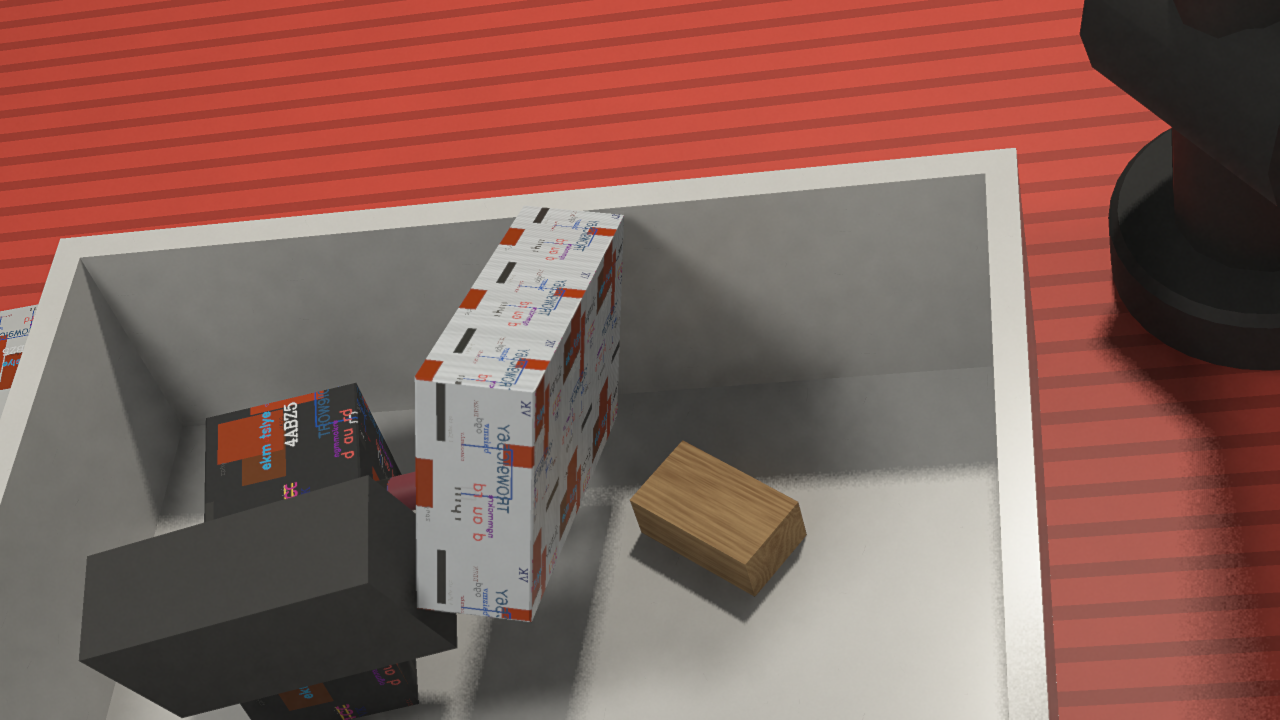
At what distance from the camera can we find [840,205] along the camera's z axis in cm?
82.3

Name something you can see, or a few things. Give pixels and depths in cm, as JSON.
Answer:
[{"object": "box", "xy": [517, 413], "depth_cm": 68.8}]

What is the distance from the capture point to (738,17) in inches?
42.24

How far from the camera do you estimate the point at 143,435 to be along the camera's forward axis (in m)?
0.93

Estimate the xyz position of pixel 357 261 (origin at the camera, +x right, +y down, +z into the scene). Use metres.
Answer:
(-0.117, -0.041, 0.870)

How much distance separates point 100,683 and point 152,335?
153mm

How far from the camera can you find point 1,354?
98.5cm

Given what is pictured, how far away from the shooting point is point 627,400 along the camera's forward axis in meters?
0.92

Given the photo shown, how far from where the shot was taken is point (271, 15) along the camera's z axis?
1.15 metres

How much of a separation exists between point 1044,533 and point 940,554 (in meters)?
0.06

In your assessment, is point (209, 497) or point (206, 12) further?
point (206, 12)

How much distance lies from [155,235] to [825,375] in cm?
29.0

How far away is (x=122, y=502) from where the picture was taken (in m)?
0.90

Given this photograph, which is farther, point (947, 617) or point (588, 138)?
point (588, 138)

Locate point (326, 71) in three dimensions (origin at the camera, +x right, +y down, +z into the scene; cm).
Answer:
(-16.6, -15.3, 111.4)

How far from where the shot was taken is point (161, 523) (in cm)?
93.4

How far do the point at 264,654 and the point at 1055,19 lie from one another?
0.51m

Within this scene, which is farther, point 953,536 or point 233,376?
point 233,376
